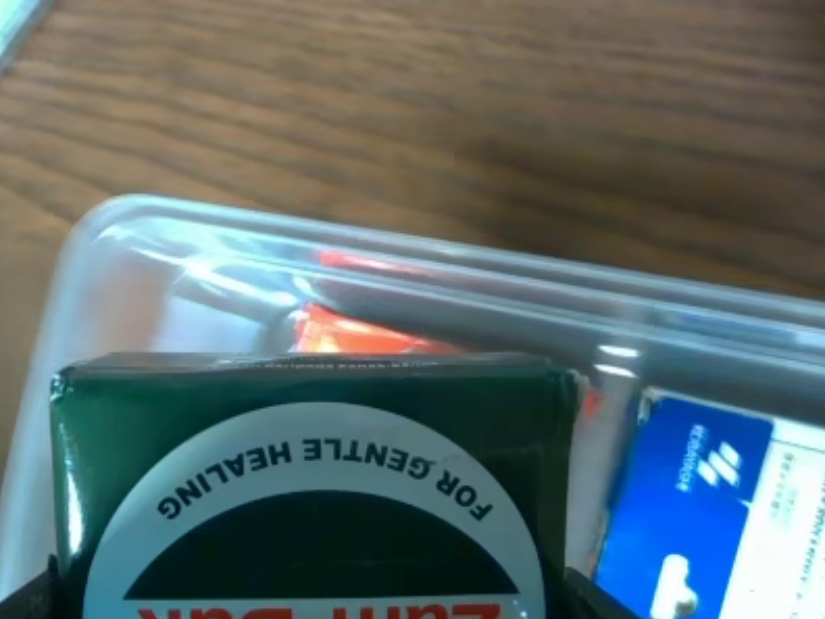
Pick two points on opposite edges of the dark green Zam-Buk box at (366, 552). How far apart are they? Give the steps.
Physical size ≈ 5.9 cm
Edge pixels: (59, 552), (561, 552)
Size in pixels = 561 - 59 = 502 px
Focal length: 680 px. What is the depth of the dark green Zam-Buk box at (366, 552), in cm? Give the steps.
Depth = focal length × physical size / size in pixels = 680 × 5.9 / 502 = 8.0 cm
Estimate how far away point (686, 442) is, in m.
0.170
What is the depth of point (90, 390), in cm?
7.7
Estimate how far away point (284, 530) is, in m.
0.077
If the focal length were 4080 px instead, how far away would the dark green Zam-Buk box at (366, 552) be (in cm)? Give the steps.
Depth = focal length × physical size / size in pixels = 4080 × 5.9 / 502 = 48.0 cm
